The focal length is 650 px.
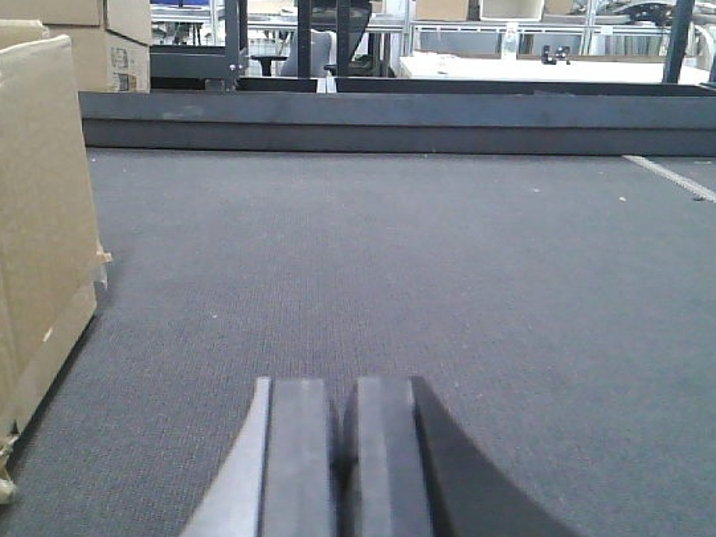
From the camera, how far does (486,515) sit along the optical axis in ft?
0.253

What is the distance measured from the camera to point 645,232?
26.14 inches

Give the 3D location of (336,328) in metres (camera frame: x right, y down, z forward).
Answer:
(-0.015, 0.043, 0.466)

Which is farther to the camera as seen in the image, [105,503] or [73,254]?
[73,254]

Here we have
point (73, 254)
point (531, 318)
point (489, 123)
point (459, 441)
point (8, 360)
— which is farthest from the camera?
point (489, 123)

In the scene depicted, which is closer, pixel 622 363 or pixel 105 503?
pixel 105 503

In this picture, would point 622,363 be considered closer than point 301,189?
Yes

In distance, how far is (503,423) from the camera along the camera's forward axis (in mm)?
377

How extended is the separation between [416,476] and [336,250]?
0.511 meters

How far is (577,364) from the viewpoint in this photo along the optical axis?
1.427 ft

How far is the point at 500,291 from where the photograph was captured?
1.742 feet

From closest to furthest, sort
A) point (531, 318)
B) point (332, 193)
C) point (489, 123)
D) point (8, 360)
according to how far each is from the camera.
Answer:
point (8, 360) < point (531, 318) < point (332, 193) < point (489, 123)

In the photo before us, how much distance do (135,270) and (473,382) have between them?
295 millimetres

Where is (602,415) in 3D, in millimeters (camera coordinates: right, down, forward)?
(140, 84, 388)

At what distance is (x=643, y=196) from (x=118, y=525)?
673 millimetres

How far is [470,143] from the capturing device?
0.940 meters

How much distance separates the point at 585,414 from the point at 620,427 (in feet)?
0.061

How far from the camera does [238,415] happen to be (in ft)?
1.220

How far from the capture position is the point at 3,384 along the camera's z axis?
1.000 feet

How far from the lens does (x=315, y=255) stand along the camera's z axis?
0.582m

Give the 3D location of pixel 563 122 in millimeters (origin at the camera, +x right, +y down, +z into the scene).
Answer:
(288, -207, 934)

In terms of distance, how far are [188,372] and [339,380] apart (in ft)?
0.309

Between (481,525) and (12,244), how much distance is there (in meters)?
0.300
